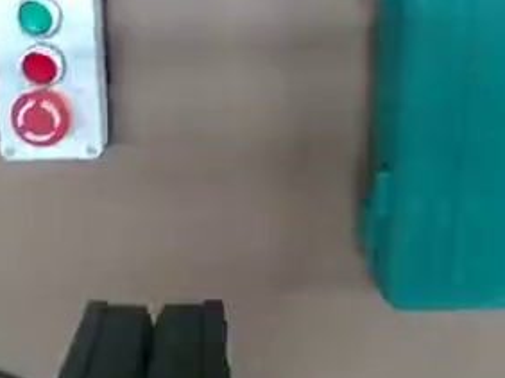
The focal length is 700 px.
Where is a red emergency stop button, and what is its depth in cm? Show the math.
Pixel: (40, 113)
Opposite edges: (11, 118), (68, 118)
Span in pixels = 68 - 11 = 57 px
True span ≈ 3.7 cm
Distance from the camera = focal length * true span / span in pixels = 700 * 3.7 / 57 = 45.4 cm
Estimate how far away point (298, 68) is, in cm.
53.2
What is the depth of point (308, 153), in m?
0.551
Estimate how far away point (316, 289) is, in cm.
58.6
